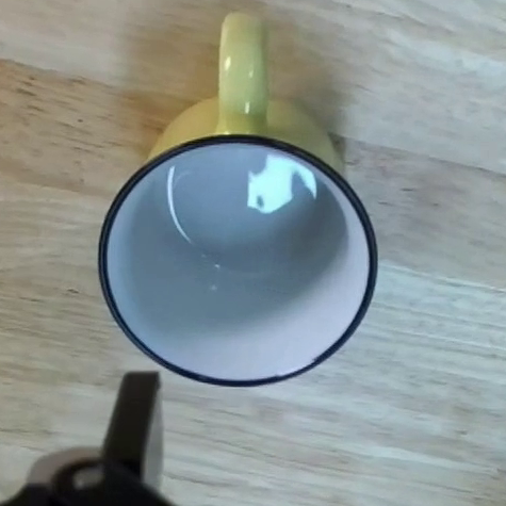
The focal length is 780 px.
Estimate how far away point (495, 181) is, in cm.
33.8
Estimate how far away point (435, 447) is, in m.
0.41
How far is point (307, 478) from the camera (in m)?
0.42
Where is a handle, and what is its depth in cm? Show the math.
Pixel: (241, 30)
Edges: (241, 132), (246, 14)
Apparent span = sqrt((246 - 241)^2 + (132 - 14)^2) = 118 px
Physical span ≈ 4.1 cm
Distance from the camera = focal length * physical span / apparent span = 780 * 4.1 / 118 = 27.1 cm
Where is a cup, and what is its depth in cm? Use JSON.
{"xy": [237, 251], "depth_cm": 34.7}
